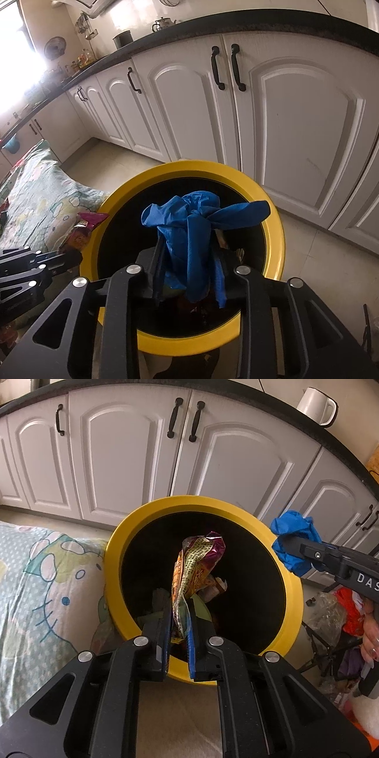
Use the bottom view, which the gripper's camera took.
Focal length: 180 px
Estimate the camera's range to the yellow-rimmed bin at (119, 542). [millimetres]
The depth is 204 millimetres.
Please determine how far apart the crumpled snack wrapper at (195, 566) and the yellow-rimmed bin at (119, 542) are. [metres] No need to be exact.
Estimated: 0.13 metres.
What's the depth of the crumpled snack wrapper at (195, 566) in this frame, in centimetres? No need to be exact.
Roughly 12 centimetres.
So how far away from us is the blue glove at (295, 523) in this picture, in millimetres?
That's 145 millimetres.
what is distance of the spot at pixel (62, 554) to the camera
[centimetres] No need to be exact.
The spot at pixel (62, 554) sits about 13 centimetres away.
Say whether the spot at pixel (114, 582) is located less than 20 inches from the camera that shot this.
Yes.
